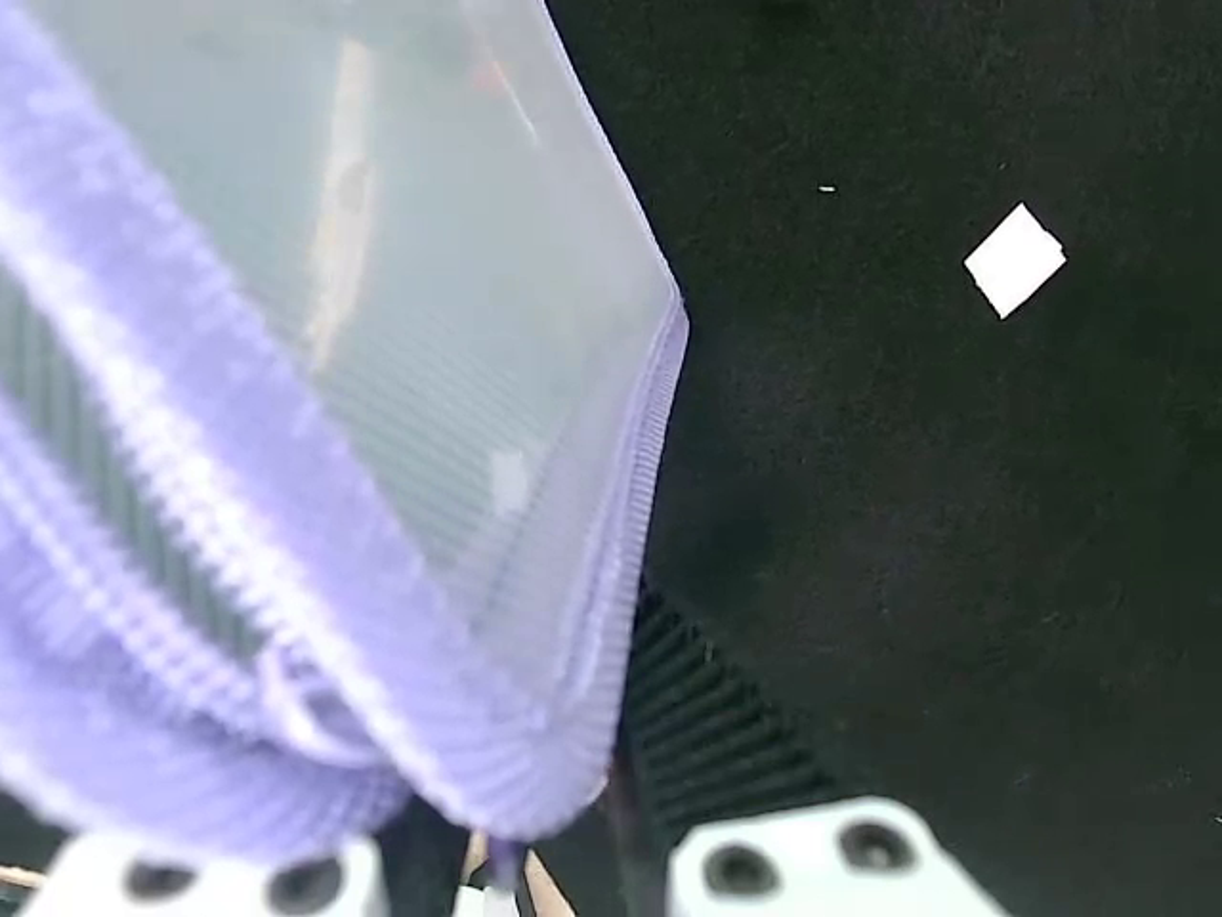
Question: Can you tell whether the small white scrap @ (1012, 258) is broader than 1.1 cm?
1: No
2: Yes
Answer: 2

